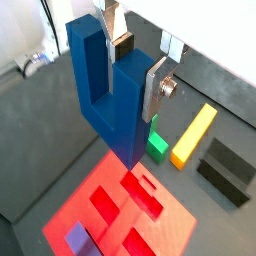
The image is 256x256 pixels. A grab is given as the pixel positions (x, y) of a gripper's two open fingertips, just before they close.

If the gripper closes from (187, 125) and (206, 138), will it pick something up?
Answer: Yes

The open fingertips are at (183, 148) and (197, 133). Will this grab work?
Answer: No

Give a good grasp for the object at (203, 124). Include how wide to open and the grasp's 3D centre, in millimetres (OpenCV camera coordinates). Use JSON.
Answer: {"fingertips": [[184, 130], [202, 144]], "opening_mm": 61, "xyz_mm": [213, 19, 486]}

